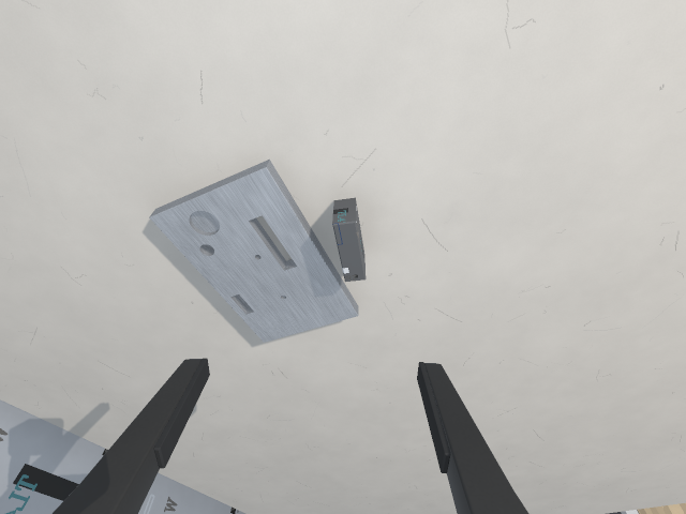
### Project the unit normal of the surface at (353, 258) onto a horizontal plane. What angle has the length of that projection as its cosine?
~90°

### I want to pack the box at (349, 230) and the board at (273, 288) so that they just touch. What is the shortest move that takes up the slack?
~1.2 cm

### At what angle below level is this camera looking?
~50°

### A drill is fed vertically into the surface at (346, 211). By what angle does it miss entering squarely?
~90°

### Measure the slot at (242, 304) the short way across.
~0.8 cm

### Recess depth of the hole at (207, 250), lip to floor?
~1.0 cm

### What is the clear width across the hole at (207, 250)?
~1.1 cm

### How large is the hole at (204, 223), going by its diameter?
~2.1 cm

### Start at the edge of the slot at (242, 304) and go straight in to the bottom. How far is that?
~0.8 cm

